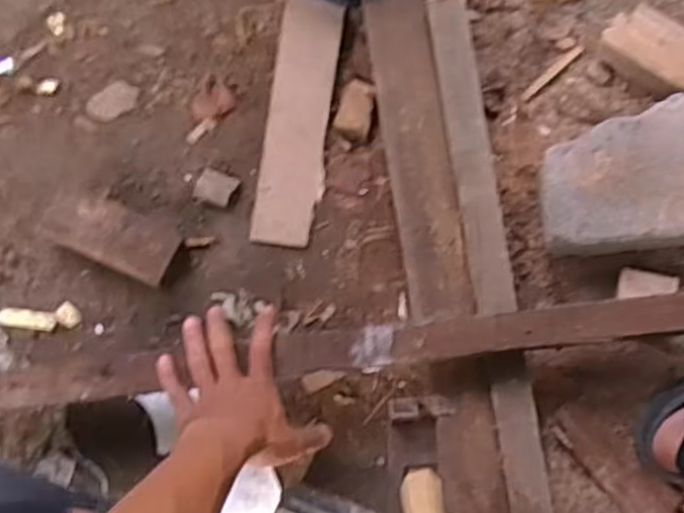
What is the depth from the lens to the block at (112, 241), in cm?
74.5
